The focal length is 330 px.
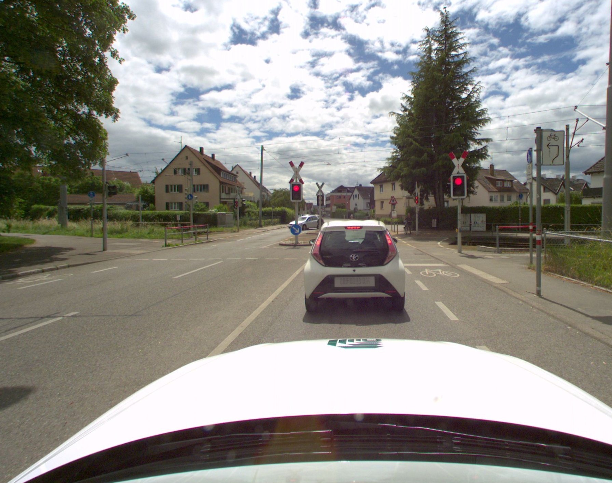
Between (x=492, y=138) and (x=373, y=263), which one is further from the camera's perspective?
(x=492, y=138)

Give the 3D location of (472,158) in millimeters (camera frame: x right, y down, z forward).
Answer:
(12247, -5983, 22465)

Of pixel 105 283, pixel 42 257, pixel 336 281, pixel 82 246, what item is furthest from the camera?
pixel 82 246

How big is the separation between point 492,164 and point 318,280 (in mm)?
66211

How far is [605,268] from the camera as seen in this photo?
243 inches

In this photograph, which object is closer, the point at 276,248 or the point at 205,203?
the point at 276,248

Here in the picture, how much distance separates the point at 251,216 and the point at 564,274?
135 feet

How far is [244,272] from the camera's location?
941cm

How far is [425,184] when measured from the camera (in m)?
25.4

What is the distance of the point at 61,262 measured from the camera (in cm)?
1244

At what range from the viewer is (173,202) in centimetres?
5705

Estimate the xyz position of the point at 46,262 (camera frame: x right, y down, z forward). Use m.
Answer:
(-8.52, 0.61, 12.47)

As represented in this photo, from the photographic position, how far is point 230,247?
17281mm

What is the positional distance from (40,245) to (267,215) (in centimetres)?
3811

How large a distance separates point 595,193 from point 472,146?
1625 cm

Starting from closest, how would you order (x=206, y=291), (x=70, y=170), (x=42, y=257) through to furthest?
(x=206, y=291) < (x=42, y=257) < (x=70, y=170)

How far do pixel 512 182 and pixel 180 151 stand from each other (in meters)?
57.9

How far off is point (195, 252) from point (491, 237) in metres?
18.2

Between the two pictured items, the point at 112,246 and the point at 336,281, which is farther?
the point at 112,246

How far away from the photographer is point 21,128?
11.3 metres

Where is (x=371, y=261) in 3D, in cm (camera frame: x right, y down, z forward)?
(105, 31, 513)

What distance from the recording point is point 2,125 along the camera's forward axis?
34.3ft

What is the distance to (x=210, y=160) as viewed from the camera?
2562 inches
